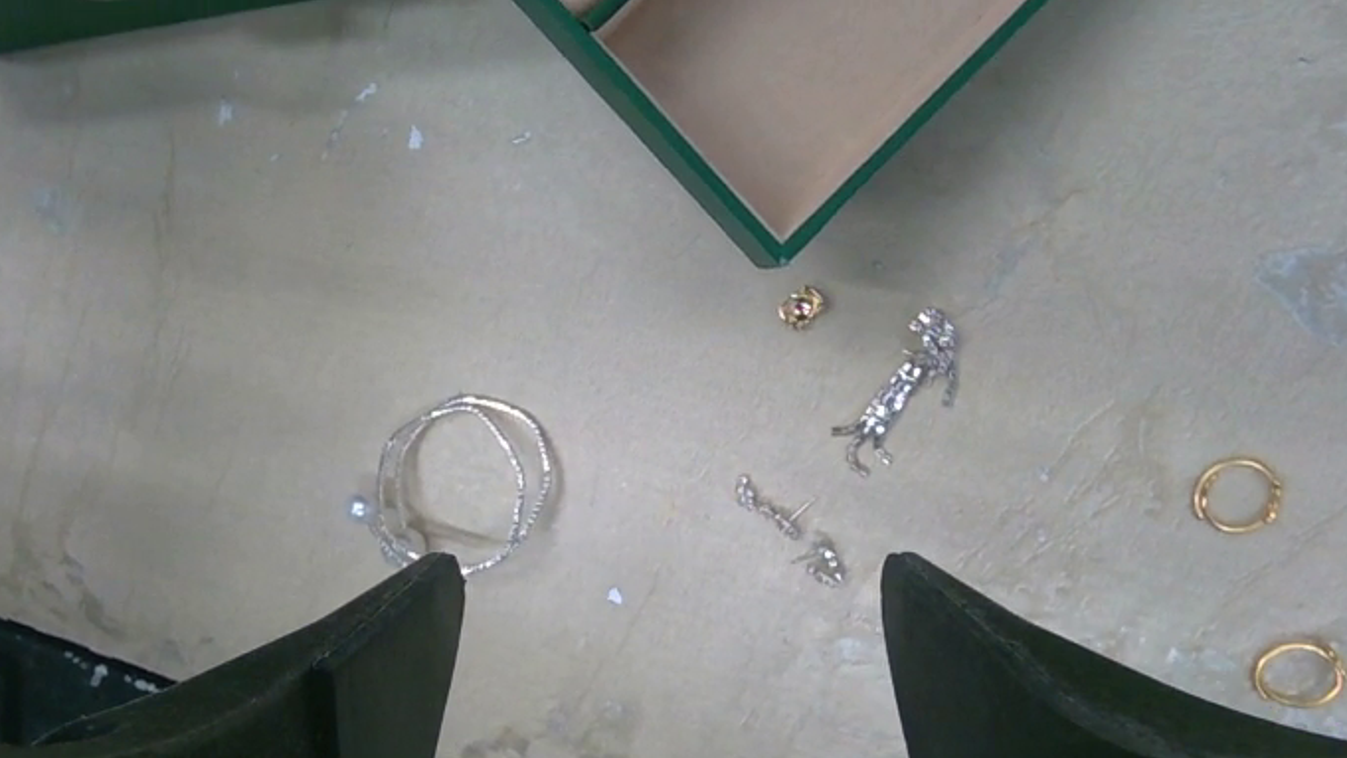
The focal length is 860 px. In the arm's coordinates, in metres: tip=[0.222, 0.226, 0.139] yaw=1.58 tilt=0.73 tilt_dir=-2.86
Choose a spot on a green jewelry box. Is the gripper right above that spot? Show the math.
Green jewelry box: at (776, 88)
Where the gripper would land: (770, 450)
Offset right in the image ≈ 0.009 m
Offset up in the image ≈ 0.095 m
Image right, in the arm's axes = (cos(yaw), sin(yaw)) = (cos(1.58), sin(1.58)) = (-0.009, 1.000)
Image up, in the arm's axes = (-sin(yaw), cos(yaw)) = (-1.000, -0.009)
Move = offset right × image right + offset up × image up = 0.009 × (-0.009, 1.000) + 0.095 × (-1.000, -0.009) = (-0.095, 0.008) m
Goal = tip + move = (0.222, 0.226) + (-0.095, 0.008) = (0.127, 0.234) m
Length of the move = √((-0.095)² + 0.008²) = 0.095 m
Lined up (within 0.02 m)? 0.095 ≥ 0.02, so no
